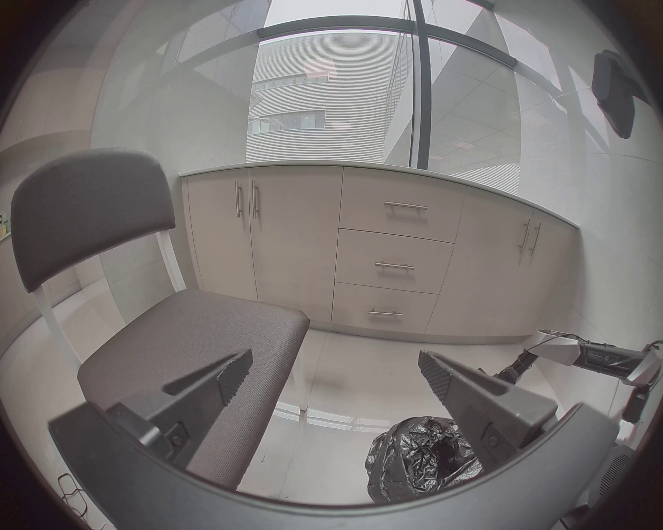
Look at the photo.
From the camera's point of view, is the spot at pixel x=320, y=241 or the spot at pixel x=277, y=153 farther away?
My answer is the spot at pixel x=277, y=153.
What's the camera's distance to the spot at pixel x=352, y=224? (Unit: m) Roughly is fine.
Close to 0.63m.
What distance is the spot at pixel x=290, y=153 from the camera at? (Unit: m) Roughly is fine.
About 1.02m.
